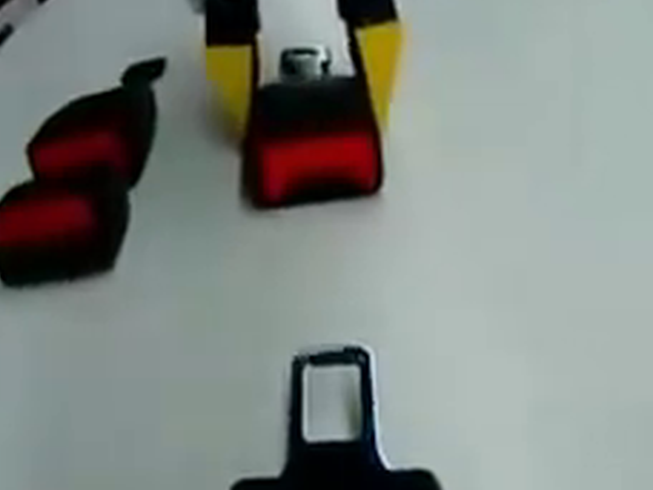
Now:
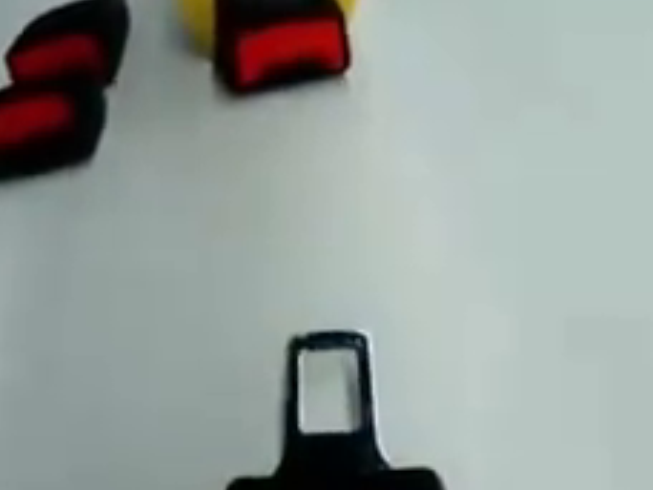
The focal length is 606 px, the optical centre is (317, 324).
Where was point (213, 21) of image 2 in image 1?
[247, 115]
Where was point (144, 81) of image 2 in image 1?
[172, 177]
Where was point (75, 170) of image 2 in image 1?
[94, 279]
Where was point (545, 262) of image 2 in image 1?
[597, 393]
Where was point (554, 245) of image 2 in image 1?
[605, 373]
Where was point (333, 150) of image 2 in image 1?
[369, 266]
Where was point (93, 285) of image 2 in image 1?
[108, 407]
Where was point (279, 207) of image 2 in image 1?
[310, 330]
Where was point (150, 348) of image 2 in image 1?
[167, 483]
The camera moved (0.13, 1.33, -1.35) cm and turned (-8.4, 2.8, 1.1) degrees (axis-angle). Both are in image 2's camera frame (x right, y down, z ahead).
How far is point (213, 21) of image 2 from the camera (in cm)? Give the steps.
In image 1: (247, 115)
Lens distortion: too large to triangulate
Depth by eye ≈ 23.2 cm
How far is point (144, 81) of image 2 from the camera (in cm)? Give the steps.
In image 1: (172, 177)
Lens distortion: too large to triangulate
Depth by eye ≈ 25.2 cm
